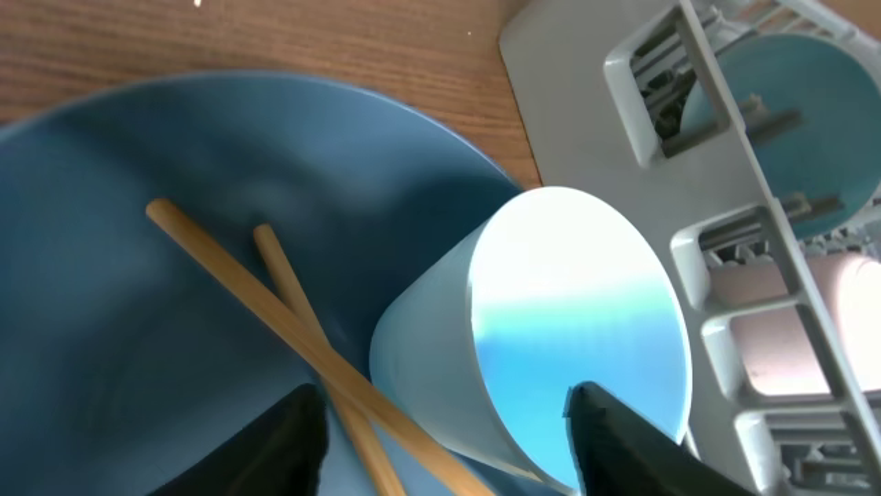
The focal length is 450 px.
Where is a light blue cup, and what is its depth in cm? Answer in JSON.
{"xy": [805, 76], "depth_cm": 22.6}
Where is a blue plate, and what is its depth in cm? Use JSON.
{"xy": [145, 365], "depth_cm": 13.0}
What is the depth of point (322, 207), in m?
0.170
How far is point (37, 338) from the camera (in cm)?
11.2
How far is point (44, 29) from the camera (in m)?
0.149
